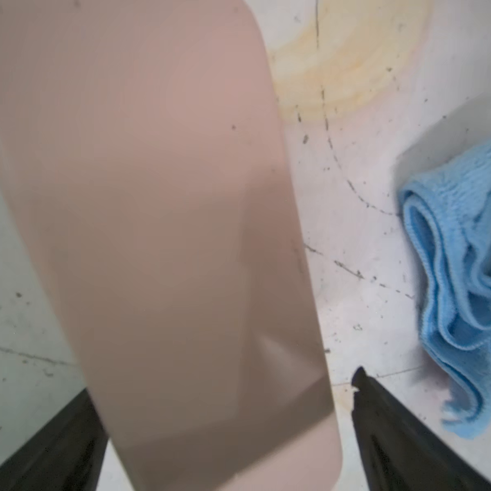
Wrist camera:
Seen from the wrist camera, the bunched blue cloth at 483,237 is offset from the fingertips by 117 millimetres to the right.
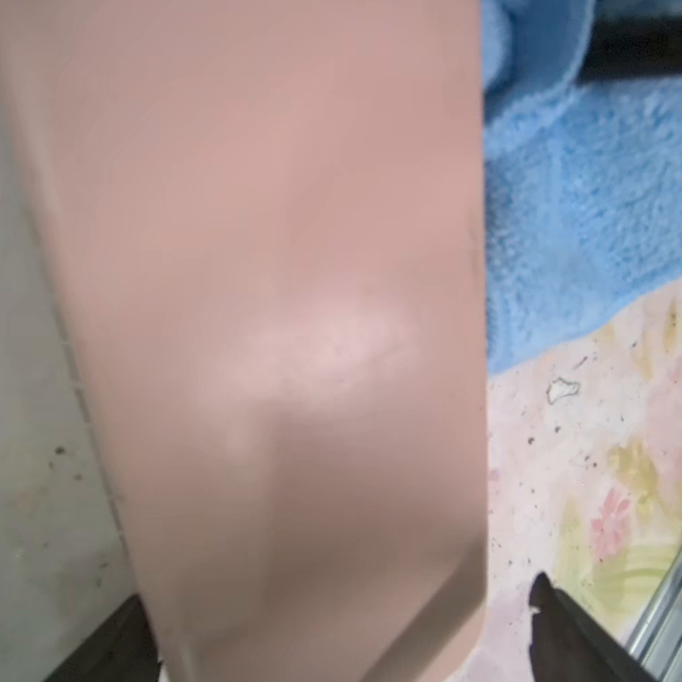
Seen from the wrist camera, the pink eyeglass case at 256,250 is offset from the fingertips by 13 millimetres to the left.
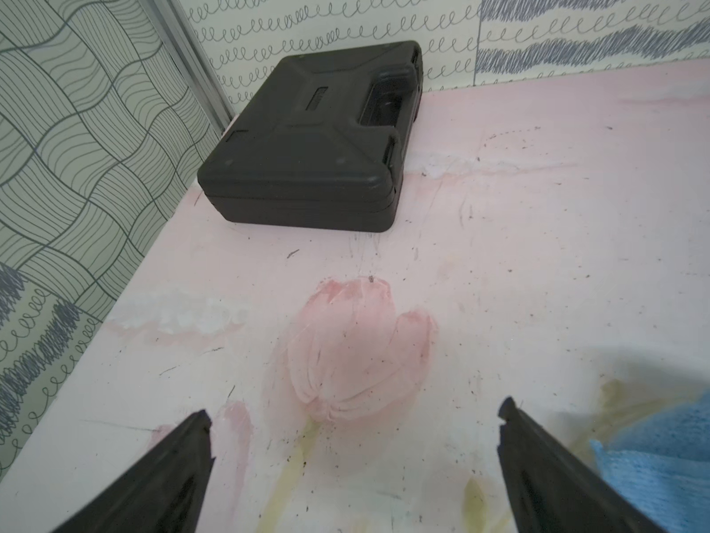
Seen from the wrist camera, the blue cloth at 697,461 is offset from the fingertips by 142 millimetres to the right.
